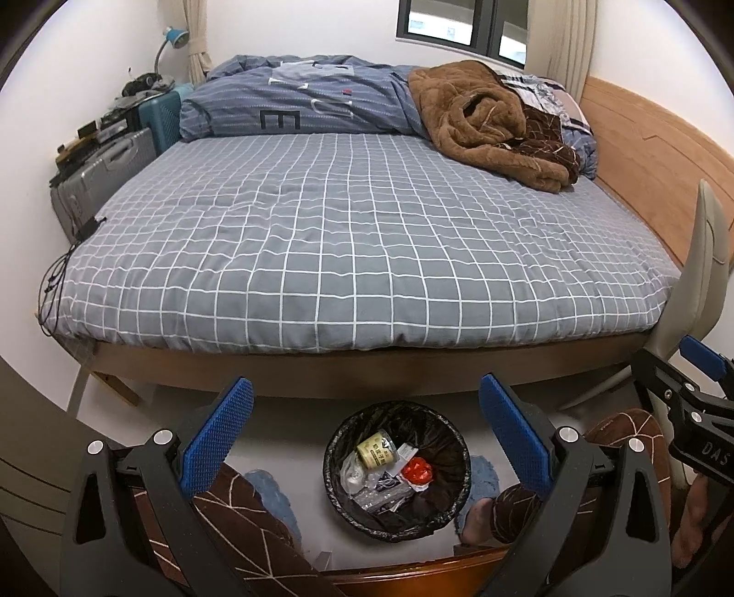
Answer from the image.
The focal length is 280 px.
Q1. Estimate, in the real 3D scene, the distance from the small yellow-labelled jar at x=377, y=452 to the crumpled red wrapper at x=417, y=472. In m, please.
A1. 0.130

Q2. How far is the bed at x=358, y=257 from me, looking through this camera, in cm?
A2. 41.3

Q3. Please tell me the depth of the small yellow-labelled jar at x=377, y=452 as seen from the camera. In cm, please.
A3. 55.1

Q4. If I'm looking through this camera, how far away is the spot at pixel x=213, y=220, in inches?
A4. 18.1

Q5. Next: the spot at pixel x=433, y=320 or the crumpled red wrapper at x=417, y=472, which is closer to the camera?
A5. spot at pixel x=433, y=320

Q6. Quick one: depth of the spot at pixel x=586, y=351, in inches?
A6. 19.1

